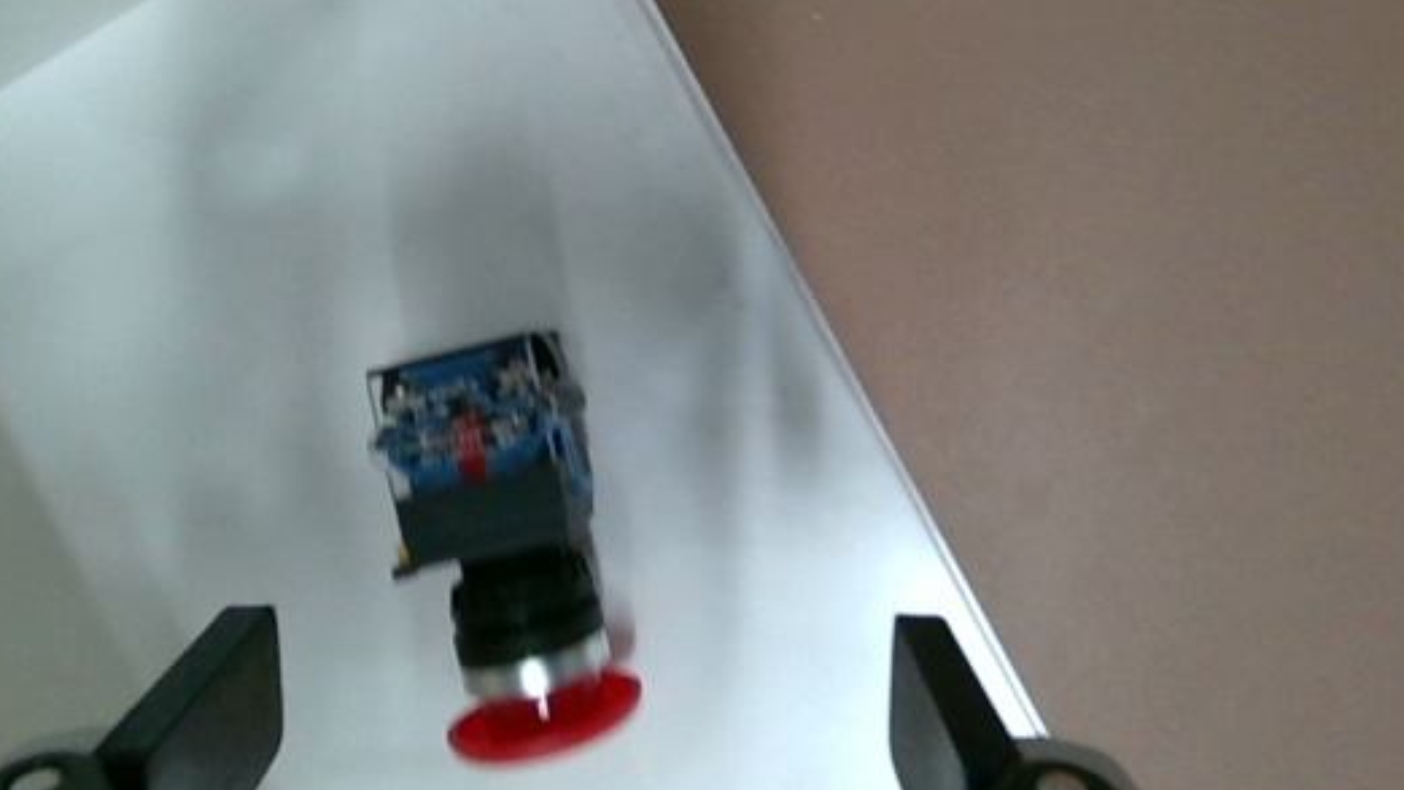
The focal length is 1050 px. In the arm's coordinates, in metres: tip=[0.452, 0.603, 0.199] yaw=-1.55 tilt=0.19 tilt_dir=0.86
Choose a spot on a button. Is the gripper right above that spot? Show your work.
Button: at (491, 513)
Going straight down, the gripper lands at: (648, 547)
Error right in the image ≈ -0.025 m
Error up in the image ≈ 0.014 m
Image right, in the arm's axes = (cos(yaw), sin(yaw)) = (cos(-1.55), sin(-1.55)) = (0.021, -1.000)
Image up, in the arm's axes = (-sin(yaw), cos(yaw)) = (1.000, 0.021)
Move = error right · image right + error up · image up = -0.025 · (0.021, -1.000) + 0.014 · (1.000, 0.021) = (0.013, 0.025) m
Target = tip + move = (0.452, 0.603) + (0.013, 0.025) = (0.465, 0.628) m
Length of the move = √(0.013² + 0.025²) = 0.028 m
Lined up (within 0.02 m)? 0.028 ≥ 0.02, so no
